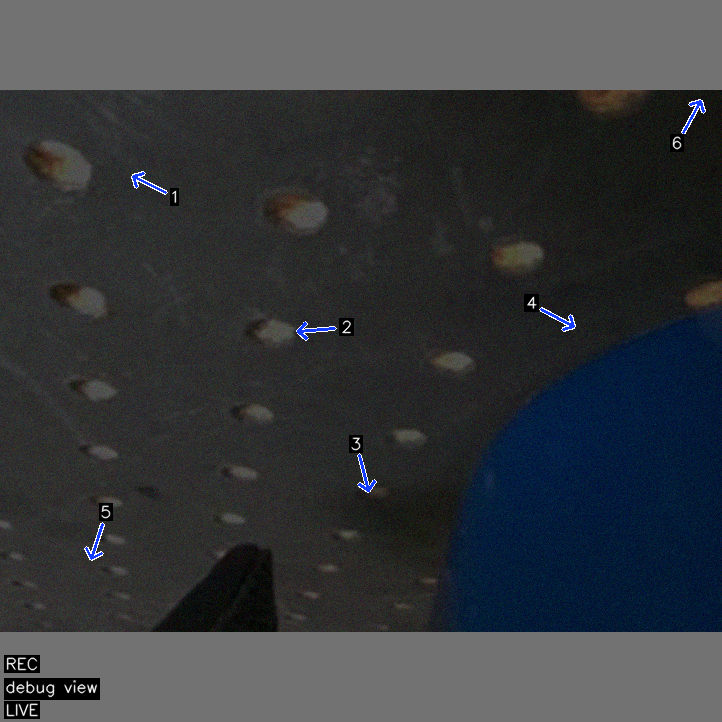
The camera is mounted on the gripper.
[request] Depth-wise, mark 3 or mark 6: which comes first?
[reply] It's mark 6.
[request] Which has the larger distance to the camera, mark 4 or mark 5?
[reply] Mark 5 is the farther one.
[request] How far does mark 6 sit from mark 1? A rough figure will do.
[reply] It comes to 5 cm.
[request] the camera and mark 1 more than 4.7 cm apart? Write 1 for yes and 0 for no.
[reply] 1
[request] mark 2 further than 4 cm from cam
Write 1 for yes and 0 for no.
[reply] 1
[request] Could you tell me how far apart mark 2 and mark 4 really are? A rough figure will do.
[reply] Estimated: 3 cm.
